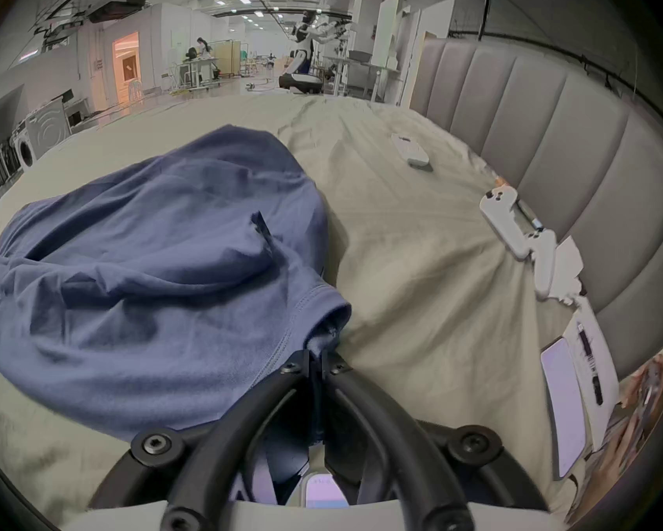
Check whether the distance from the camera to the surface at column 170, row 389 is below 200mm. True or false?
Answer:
true
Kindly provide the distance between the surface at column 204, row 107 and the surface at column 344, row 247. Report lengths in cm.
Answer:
66.6
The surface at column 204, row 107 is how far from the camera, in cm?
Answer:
48.1
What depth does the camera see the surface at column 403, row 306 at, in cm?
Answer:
16.3
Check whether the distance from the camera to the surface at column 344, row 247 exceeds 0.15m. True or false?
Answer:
true
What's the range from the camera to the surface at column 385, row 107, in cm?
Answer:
67.6
